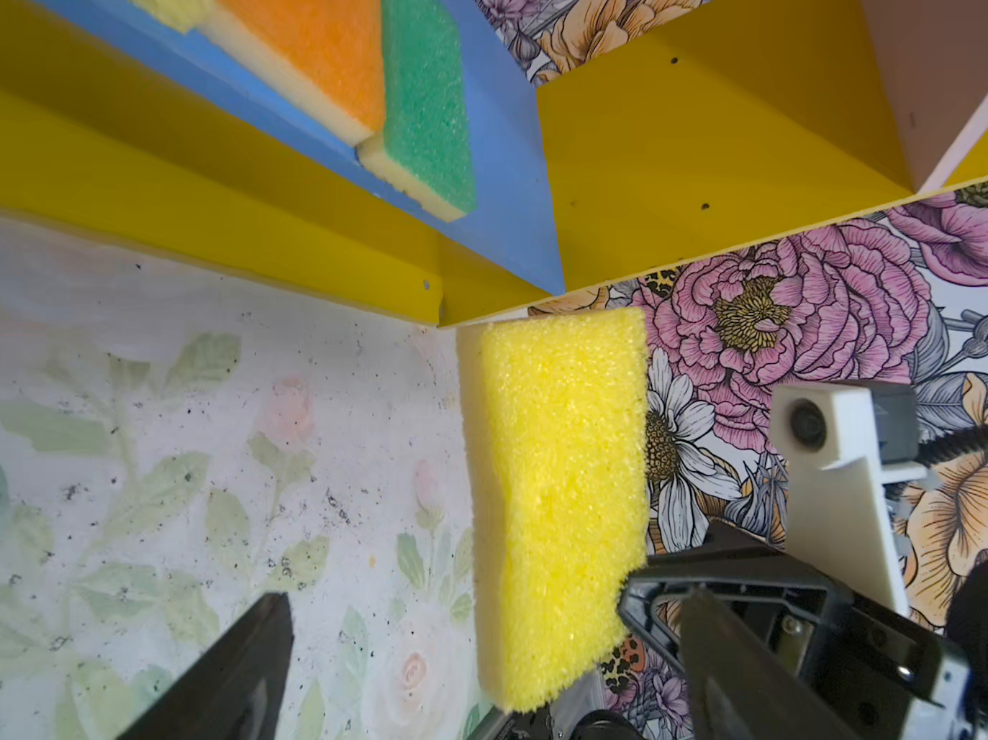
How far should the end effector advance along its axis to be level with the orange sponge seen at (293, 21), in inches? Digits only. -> 5.3
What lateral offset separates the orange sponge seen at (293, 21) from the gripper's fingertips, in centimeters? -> 6.5 to the left
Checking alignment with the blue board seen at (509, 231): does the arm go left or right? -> right
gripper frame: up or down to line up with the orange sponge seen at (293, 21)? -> up
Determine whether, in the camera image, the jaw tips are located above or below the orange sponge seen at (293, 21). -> below
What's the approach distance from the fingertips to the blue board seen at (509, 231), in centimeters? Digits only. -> 28.9
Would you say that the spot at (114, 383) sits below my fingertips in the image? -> no
